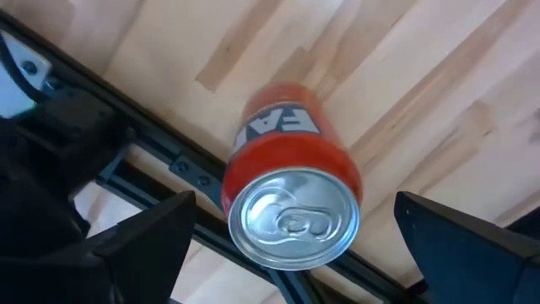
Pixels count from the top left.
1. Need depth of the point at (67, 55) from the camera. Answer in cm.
Maybe 19.6 cm.
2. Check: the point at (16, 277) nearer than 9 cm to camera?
yes
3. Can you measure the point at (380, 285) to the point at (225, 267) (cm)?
About 16.9 cm.
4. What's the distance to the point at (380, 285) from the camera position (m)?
The camera is 0.293 m from the point at (380, 285).
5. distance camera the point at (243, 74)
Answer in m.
The point at (243, 74) sits about 0.203 m away.
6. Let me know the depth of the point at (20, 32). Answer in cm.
It's about 18.1 cm away.
